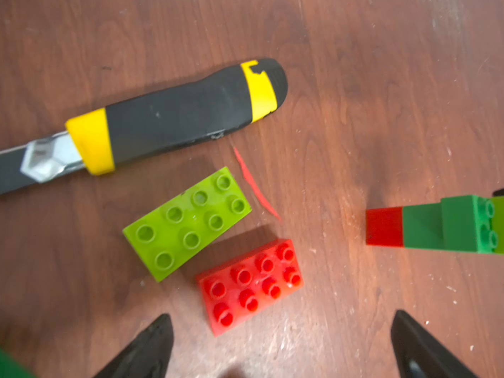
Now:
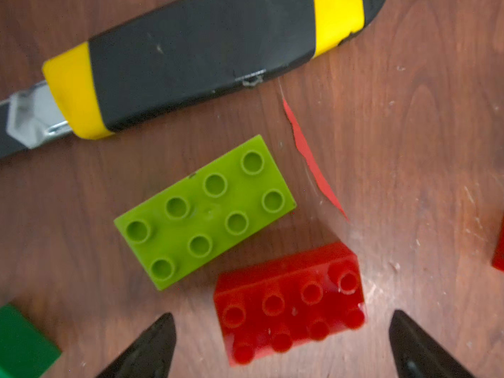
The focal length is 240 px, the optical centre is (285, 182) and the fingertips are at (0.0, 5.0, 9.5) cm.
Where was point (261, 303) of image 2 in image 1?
[236, 277]
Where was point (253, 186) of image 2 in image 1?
[225, 197]
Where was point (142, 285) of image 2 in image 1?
[129, 295]
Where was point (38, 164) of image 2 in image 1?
[35, 198]
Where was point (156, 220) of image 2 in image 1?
[160, 224]
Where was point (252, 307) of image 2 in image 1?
[230, 281]
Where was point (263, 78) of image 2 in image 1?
[223, 134]
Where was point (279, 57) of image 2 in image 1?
[233, 122]
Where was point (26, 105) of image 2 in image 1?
[44, 149]
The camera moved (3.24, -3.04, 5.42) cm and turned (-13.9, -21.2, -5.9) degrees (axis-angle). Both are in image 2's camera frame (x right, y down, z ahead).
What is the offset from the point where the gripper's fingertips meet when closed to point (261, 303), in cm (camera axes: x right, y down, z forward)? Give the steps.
Same point in image 1: (236, 277)
Lens distortion: small
With the camera's turn undone = (236, 277) rotated by (13.9, 21.2, 5.9) degrees = (320, 213)
Shift in y = 213 - 303 = -90 px
Pixels from centre = 213 - 182 = 31 px
Depth = (focal length · move down - pixels from centre · move ahead) / shift = (240 · (-3.04) - 31 · 5.42) / (-90) = (-729.6 - 168.02) / (-90) = -897.62 / (-90) = 10.0 cm
Right of the camera ≈ -1.0 cm
Down from the camera ≈ 4.7 cm
Offset = (right, down, depth) - fingertips = (-1.0, 4.7, 10.0) - (0.0, 5.0, 9.5) = (-1.0, -0.3, 0.5) cm
Is that point where the fingertips would close? maybe
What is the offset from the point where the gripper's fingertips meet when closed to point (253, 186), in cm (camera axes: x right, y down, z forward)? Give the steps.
Same point in image 1: (225, 197)
Lens distortion: small
With the camera's turn undone = (225, 197) rotated by (13.9, 21.2, 5.9) degrees = (317, 136)
Shift in x = 317 - 253 = 64 px
Pixels from centre = 317 - 285 = 32 px
Depth = (focal length · move right - pixels from centre · move ahead) / shift = (240 · 3.24 - 32 · 5.42) / 64 = (777.6 - 173.44) / 64 = 604.16 / 64 = 9.4 cm
Right of the camera = (x - centre x) · depth / focal length = (253 - 285) · 9.4 / 240 = -1.3 cm
Down from the camera = (y - centre y) · depth / focal length = (186 - 182) · 9.4 / 240 = 0.2 cm
Offset = (right, down, depth) - fingertips = (-1.3, 0.2, 9.4) - (0.0, 5.0, 9.5) = (-1.3, -4.8, -0.1) cm
Is that point where the fingertips would close? no
